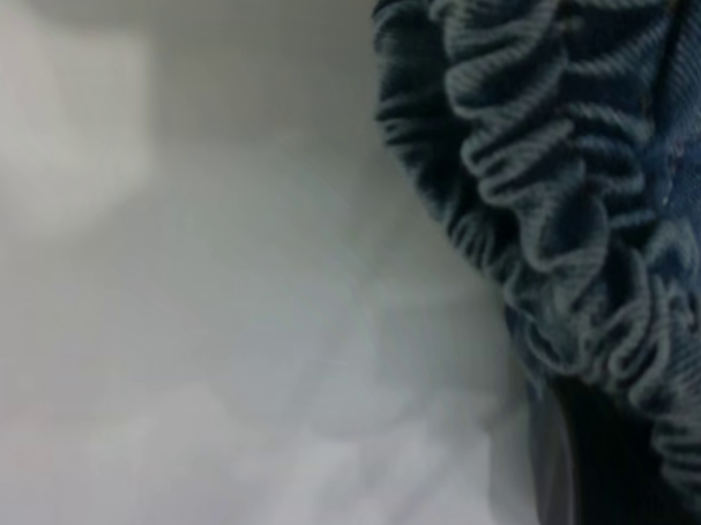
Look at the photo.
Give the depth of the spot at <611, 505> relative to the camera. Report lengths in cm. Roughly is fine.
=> 9 centimeters
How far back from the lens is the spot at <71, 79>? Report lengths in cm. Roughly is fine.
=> 14 centimeters
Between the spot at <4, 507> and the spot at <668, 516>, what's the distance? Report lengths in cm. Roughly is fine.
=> 14 centimeters
